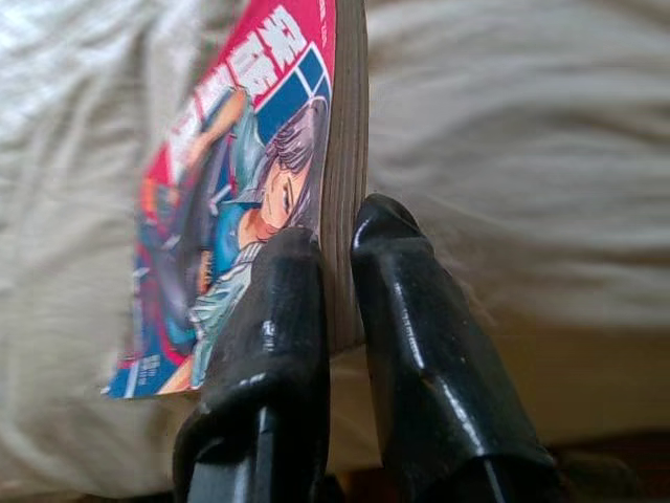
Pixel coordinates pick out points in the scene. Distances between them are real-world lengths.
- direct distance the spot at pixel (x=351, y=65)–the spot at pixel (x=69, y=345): 266 mm.
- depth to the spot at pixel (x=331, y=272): 85 mm.
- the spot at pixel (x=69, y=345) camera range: 276 mm.
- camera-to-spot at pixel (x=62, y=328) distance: 283 mm.
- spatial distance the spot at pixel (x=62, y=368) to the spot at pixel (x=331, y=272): 269 mm.
